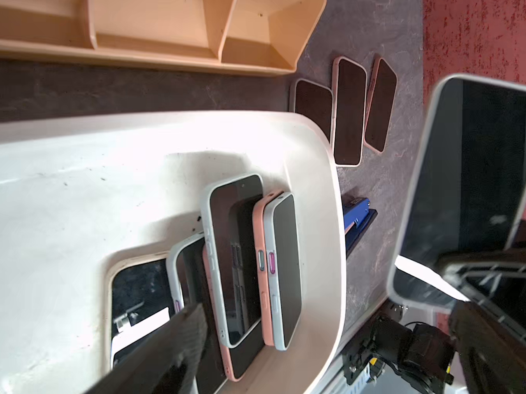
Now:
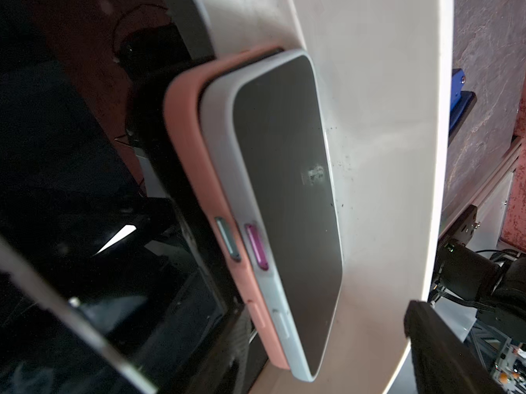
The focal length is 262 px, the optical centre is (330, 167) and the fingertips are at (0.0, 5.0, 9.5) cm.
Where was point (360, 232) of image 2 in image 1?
[310, 278]
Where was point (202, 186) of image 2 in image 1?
[257, 236]
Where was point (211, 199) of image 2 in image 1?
[259, 242]
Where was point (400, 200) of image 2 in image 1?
[328, 256]
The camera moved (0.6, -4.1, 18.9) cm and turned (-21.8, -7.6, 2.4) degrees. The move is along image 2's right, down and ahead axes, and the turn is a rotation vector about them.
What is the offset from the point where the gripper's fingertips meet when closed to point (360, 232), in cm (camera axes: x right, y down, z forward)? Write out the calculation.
Match in image 1: (310, 278)
Lens distortion: small, but non-square pixels can throw off triangulation
Estimated depth ≈ 17.3 cm
Right of the camera ≈ 2.0 cm
Down from the camera ≈ 4.0 cm
From the fingertips = (right, down, depth) - fingertips = (2.0, 4.0, 17.3) - (0.0, 5.0, 9.5) = (2.0, -1.0, 7.8) cm
Is that point where the fingertips would close? no
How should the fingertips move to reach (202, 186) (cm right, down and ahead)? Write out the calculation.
Match in image 1: (257, 236)
Lens distortion: small
With the camera's turn undone = (257, 236) rotated by (21.8, 7.6, -2.4) degrees = (296, 136)
Shift in x = 296 - 202 = 94 px
Pixels from centre = 296 - 330 = -34 px
Depth = (focal length * move right - pixels from centre * move ahead) / shift = (262 * 0.6 - (-34) * 18.9) / 94 = (157.2 - (-642.6)) / 94 = 799.8 / 94 = 8.5 cm
Right of the camera = (x - centre x) * depth / focal length = (202 - 330) * 8.5 / 262 = -4.2 cm
Down from the camera = (y - centre y) * depth / focal length = (186 - 167) * 8.5 / 262 = 0.6 cm
From the fingertips = (right, down, depth) - fingertips = (-4.2, 0.6, 8.5) - (0.0, 5.0, 9.5) = (-4.2, -4.4, -1.0) cm
Is that point where the fingertips would close? no
